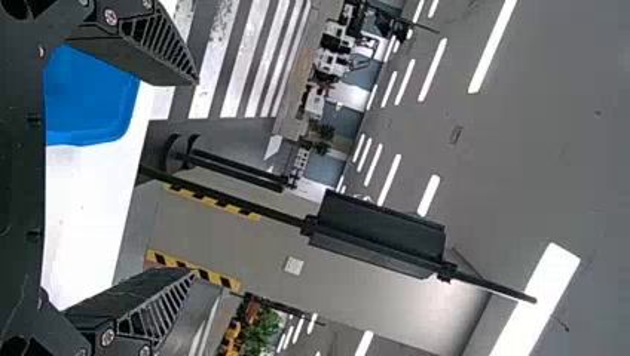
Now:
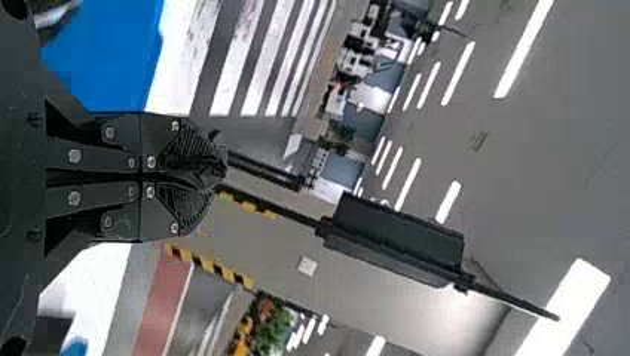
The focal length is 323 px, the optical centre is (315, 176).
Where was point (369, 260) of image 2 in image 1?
[354, 256]
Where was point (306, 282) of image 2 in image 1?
[293, 282]
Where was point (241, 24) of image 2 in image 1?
[217, 26]
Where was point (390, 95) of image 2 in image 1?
[368, 93]
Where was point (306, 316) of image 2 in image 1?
[295, 316]
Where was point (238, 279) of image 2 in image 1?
[225, 283]
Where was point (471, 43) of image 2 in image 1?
[444, 40]
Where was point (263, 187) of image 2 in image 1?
[246, 189]
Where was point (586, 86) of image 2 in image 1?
[551, 79]
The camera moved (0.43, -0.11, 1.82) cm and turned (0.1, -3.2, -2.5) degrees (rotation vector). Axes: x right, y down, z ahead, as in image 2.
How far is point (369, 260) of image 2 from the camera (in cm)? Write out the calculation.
Match in image 1: (354, 256)
Lens distortion: small
With the camera's turn undone = (354, 256) rotated by (-0.1, 3.2, 2.5) degrees = (369, 259)
Parallax in y = 259 − 260 = -1 px, too small to triangulate
Depth by eye ≈ 171.5 cm
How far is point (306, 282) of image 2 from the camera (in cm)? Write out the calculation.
Match in image 1: (293, 282)
Lens distortion: small
With the camera's turn undone = (293, 282) rotated by (-0.1, 3.2, 2.5) degrees = (306, 282)
Parallax in x = 306 − 306 = 0 px, too small to triangulate
Depth by eye ≈ 243.6 cm
